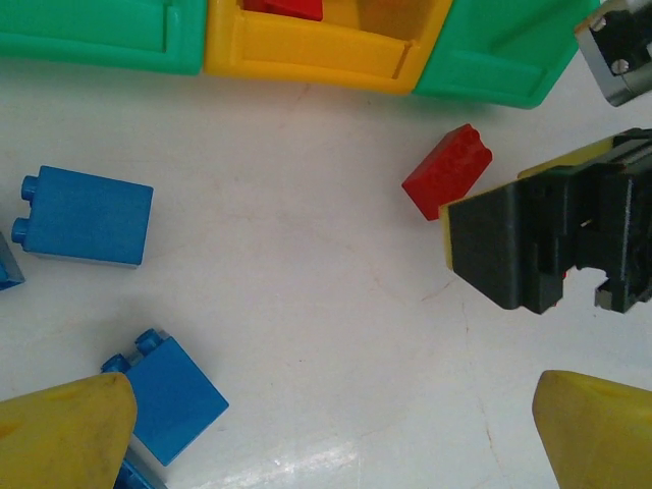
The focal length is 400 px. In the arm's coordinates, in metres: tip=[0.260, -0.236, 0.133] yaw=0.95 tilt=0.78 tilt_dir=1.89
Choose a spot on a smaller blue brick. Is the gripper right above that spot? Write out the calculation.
Smaller blue brick: at (12, 277)
Going straight down, the gripper lands at: (211, 349)
Offset right in the image ≈ -0.077 m
Offset up in the image ≈ 0.031 m
Image right, in the arm's axes = (cos(yaw), sin(yaw)) = (cos(0.95), sin(0.95)) = (0.582, 0.813)
Image up, in the arm's axes = (-sin(yaw), cos(yaw)) = (-0.813, 0.582)
Move = offset right × image right + offset up × image up = -0.077 × (0.582, 0.813) + 0.031 × (-0.813, 0.582) = (-0.070, -0.045) m
Goal = tip + move = (0.260, -0.236) + (-0.070, -0.045) = (0.190, -0.281) m
Length of the move = √((-0.070)² + (-0.045)²) = 0.083 m
Lined up (within 0.02 m)? 0.083 ≥ 0.02, so no
